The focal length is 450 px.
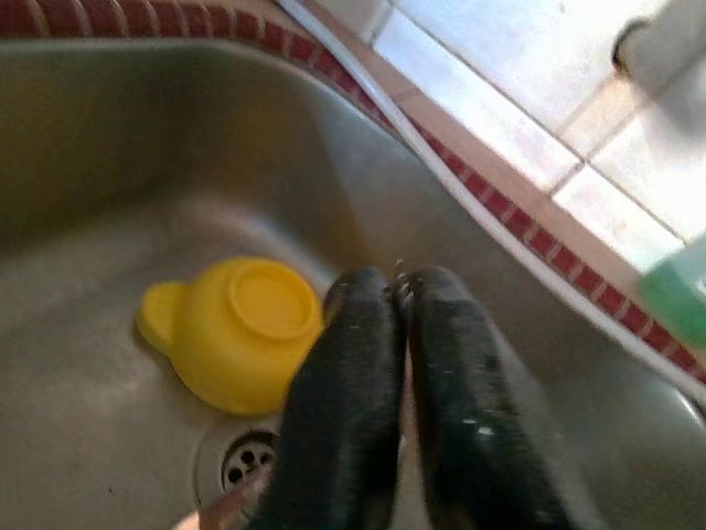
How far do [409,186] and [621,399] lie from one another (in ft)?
0.64

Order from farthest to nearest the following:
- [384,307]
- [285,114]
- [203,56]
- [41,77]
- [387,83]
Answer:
[387,83], [285,114], [203,56], [41,77], [384,307]

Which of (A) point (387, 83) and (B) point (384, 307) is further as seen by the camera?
(A) point (387, 83)

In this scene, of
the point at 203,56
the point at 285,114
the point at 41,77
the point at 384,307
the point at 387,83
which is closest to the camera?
the point at 384,307

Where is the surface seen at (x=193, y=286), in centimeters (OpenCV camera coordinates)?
(-9.9, 1.8, 27.6)

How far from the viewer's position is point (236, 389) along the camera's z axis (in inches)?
10.30

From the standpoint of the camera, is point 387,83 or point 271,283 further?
point 387,83

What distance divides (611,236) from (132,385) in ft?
1.19

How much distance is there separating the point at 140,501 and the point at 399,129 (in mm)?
262

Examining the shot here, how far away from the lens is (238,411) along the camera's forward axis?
272 millimetres

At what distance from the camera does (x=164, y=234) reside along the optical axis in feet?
1.04

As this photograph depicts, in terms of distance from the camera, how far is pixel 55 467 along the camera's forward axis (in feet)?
0.72

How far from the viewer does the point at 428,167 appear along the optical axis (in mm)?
284

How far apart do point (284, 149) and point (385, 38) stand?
5.26 inches

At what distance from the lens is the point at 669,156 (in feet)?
1.02

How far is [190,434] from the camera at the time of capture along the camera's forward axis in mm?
256

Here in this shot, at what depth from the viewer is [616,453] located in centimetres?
28.2

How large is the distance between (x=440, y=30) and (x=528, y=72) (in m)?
0.07

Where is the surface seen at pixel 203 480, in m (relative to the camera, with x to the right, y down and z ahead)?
(-0.083, 0.126, 0.244)

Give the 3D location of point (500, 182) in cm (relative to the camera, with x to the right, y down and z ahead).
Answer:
(11.5, -5.7, 33.3)

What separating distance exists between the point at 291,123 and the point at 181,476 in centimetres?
23.1

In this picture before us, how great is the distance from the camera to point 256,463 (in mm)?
263

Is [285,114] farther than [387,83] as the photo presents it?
No
